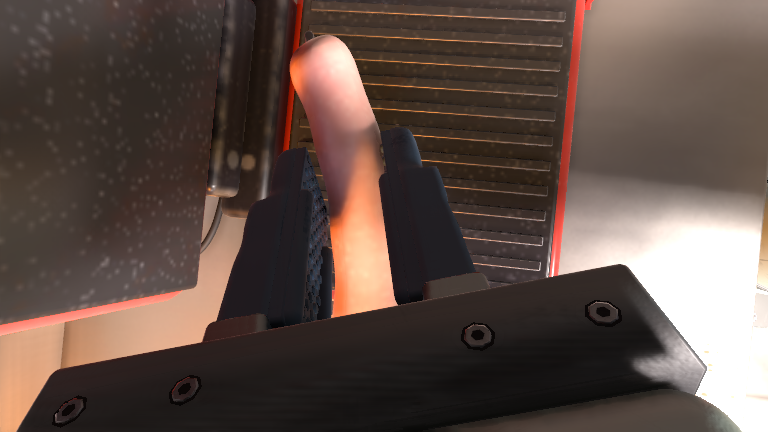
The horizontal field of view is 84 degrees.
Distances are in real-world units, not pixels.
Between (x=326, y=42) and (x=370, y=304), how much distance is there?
3.51 inches

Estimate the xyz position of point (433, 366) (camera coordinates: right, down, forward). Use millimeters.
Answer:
(7, 21, 59)

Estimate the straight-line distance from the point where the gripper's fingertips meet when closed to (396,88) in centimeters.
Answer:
19.0

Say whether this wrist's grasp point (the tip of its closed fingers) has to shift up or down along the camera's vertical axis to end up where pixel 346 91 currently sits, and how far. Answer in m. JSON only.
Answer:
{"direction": "up", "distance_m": 0.027}

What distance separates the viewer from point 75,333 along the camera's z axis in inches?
16.17

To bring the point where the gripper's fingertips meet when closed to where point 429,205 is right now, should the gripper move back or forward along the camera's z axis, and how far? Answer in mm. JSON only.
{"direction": "back", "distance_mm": 48}

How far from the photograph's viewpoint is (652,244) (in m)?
0.354

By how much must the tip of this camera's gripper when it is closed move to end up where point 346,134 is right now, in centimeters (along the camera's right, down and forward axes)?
(-0.1, -1.2, -1.1)

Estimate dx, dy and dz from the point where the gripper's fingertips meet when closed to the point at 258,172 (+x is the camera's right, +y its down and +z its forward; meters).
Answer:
(-0.083, -0.017, 0.170)

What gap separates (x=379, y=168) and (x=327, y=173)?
18 millimetres

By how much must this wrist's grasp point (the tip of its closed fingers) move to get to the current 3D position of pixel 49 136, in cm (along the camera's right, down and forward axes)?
(-13.4, -1.9, 3.5)

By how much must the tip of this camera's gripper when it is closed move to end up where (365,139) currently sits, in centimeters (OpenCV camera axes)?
(0.5, -1.0, -0.9)

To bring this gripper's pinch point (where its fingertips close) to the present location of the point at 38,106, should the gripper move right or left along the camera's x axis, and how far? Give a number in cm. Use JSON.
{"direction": "left", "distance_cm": 13.5}

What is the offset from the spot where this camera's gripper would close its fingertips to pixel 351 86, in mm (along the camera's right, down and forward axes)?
(0, -29, -7)

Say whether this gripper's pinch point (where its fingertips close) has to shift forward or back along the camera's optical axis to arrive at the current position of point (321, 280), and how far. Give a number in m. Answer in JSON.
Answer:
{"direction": "back", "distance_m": 0.029}

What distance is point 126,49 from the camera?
219mm

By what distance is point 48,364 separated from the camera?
39.6cm

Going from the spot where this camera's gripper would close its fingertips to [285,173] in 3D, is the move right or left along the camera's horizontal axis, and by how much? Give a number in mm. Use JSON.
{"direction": "left", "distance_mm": 19}

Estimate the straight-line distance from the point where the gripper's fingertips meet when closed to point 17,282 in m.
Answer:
0.151

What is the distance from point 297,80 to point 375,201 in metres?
0.050
